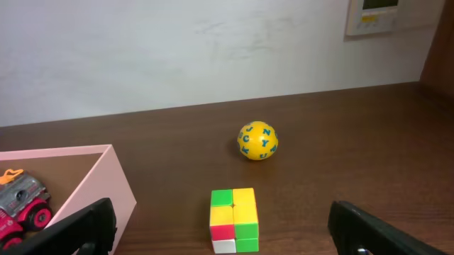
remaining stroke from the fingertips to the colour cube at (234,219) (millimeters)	101
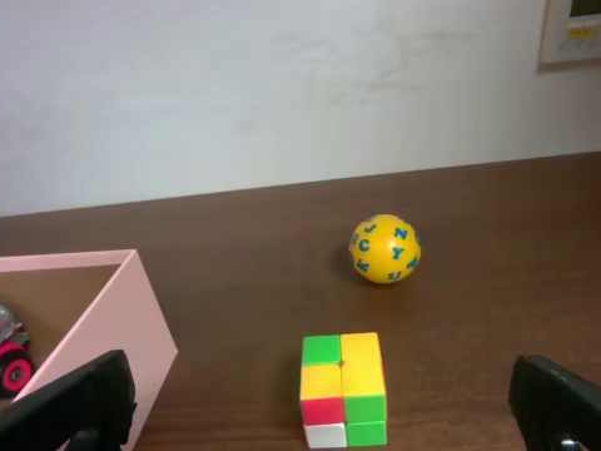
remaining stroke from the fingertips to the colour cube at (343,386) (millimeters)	102
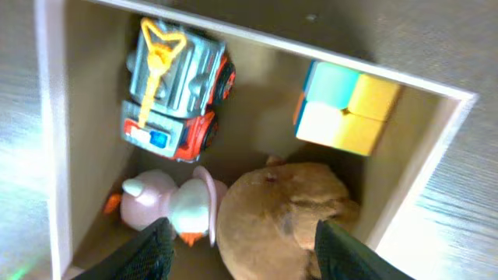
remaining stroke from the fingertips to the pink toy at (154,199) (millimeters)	91
